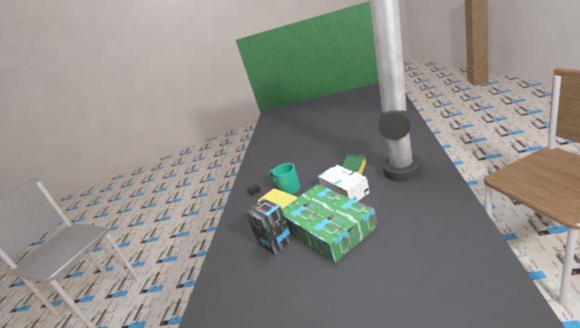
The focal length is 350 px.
### How far away from the viewer does the sponge at pixel column 355, row 163 sit?
About 1.12 m.

### What's the camera's distance to the mug at pixel column 287, row 180?
About 1.09 m.

### So how far is the sponge at pixel column 355, row 163 from the point at column 561, row 97?
About 1.11 m.

### Give the depth of the point at column 74, row 309 relative to the camera.
About 2.01 m.

### Which is the closer of the two, the box at pixel column 329, row 221 or the point at column 416, row 121?
The box at pixel column 329, row 221.

### Where along the depth axis is the point at column 387, row 70, counting from the camera?
About 0.88 m.

